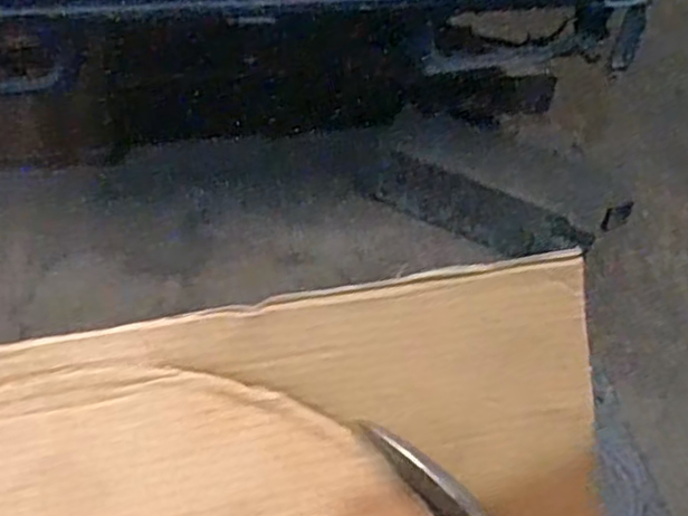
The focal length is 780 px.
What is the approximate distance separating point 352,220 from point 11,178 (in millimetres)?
875

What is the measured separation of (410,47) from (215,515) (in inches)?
67.27

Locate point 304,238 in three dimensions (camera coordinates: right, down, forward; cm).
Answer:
(-10.4, -5.3, 202.7)

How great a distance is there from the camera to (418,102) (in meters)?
1.93

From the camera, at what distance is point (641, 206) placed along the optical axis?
2.16 m

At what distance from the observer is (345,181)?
78.94 inches

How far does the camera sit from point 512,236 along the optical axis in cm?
205.1

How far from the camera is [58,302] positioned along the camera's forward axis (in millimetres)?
1896

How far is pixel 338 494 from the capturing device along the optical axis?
0.27 m

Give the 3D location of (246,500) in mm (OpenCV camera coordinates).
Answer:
(-33, 81, 263)

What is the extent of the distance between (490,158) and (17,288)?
1245 mm

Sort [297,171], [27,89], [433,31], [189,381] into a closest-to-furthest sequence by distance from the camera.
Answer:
[189,381]
[27,89]
[433,31]
[297,171]

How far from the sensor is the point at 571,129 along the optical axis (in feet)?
7.00

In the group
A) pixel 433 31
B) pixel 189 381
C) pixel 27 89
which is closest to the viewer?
pixel 189 381

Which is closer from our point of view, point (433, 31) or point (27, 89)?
point (27, 89)

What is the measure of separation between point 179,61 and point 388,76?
20.21 inches

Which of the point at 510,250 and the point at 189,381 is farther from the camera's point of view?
the point at 510,250

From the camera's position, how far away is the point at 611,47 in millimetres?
1907

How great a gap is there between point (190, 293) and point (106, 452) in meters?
1.76

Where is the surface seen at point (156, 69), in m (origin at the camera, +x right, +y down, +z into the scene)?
(-0.461, -0.465, 1.902)

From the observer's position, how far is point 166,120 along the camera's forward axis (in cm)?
194.6

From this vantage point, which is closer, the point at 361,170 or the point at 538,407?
the point at 538,407

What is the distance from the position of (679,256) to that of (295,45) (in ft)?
3.81
